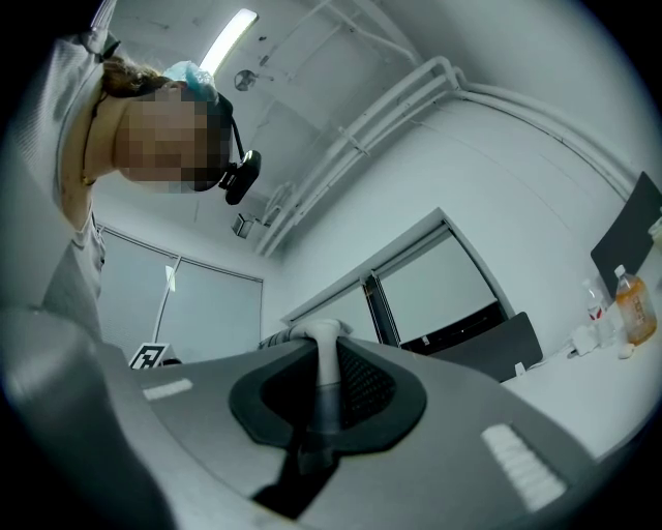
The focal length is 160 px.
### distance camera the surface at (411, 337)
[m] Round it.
about 0.95 m

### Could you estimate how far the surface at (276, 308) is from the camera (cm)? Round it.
about 201 cm

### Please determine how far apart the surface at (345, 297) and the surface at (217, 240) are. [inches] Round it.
about 78 in

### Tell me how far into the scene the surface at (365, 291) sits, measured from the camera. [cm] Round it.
about 133 cm

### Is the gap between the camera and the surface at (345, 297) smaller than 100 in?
yes

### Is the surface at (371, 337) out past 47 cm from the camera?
yes

